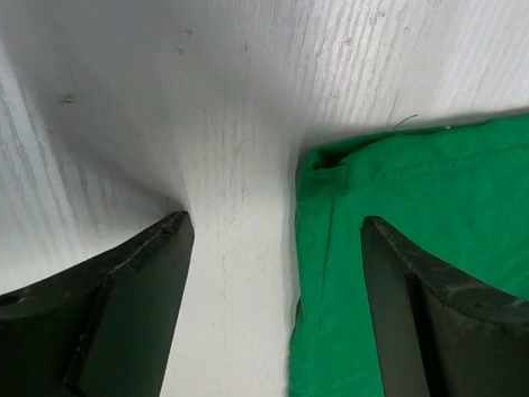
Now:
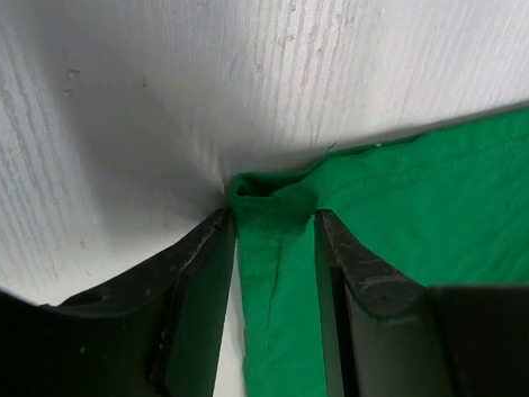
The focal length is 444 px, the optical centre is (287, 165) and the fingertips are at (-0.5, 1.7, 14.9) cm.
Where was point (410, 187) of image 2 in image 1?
[473, 173]
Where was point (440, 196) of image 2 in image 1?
[501, 185]
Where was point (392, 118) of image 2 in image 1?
[464, 102]
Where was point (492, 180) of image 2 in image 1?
out of view
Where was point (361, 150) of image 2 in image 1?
[431, 131]
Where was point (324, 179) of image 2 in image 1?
[390, 154]
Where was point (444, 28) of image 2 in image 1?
[526, 15]
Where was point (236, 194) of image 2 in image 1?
[312, 167]
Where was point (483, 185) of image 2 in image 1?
out of view
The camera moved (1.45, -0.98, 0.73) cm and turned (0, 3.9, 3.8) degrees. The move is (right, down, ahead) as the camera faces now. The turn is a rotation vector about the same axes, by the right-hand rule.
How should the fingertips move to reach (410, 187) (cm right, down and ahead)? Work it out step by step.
In image 1: (473, 173)
Lens distortion: small
Without the rotation = (473, 173) rotated by (0, -3.9, -3.8) degrees = (439, 162)
Disparity in x = 439 - 410 = 29 px
Pixels from centre = 439 - 287 = 152 px
Depth = (focal length * move right - pixels from centre * move ahead) / disparity = (444 * 1.45 - 152 * 0.73) / 29 = (643.8 - 110.96) / 29 = 532.84 / 29 = 18.4 cm
Right of the camera = (x - centre x) * depth / focal length = (410 - 287) * 18.4 / 444 = 5.1 cm
Down from the camera = (y - centre y) * depth / focal length = (187 - 165) * 18.4 / 444 = 0.9 cm
Offset = (right, down, depth) - fingertips = (5.1, 0.9, 18.4) - (-0.5, 1.7, 14.9) = (5.6, -0.8, 3.5) cm
Between the fingers? no
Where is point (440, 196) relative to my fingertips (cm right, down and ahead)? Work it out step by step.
In image 1: (501, 185)
Lens distortion: small
Without the rotation = (501, 185) rotated by (0, -3.9, -3.8) degrees = (466, 172)
Disparity in x = 466 - 440 = 26 px
Pixels from centre = 466 - 287 = 179 px
Depth = (focal length * move right - pixels from centre * move ahead) / disparity = (444 * 1.45 - 179 * 0.73) / 26 = (643.8 - 130.67) / 26 = 513.13 / 26 = 19.7 cm
Right of the camera = (x - centre x) * depth / focal length = (440 - 287) * 19.7 / 444 = 6.8 cm
Down from the camera = (y - centre y) * depth / focal length = (196 - 165) * 19.7 / 444 = 1.4 cm
Offset = (right, down, depth) - fingertips = (6.8, 1.4, 19.7) - (-0.5, 1.7, 14.9) = (7.3, -0.3, 4.8) cm
Between the fingers? no
